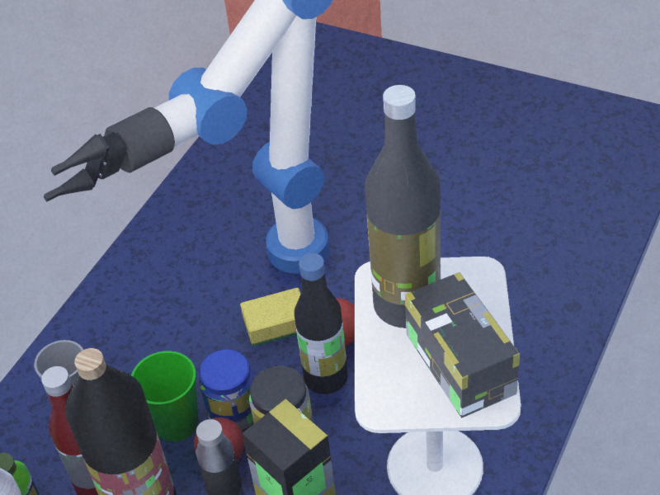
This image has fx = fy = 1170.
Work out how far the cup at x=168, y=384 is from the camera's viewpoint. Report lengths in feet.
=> 5.0 feet
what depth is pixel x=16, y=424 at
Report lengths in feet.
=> 5.1 feet
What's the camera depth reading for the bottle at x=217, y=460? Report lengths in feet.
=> 4.5 feet
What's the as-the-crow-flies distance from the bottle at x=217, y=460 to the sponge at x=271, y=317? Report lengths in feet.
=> 0.9 feet
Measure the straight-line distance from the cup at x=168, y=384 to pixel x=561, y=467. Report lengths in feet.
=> 4.1 feet
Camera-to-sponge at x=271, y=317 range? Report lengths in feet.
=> 5.3 feet
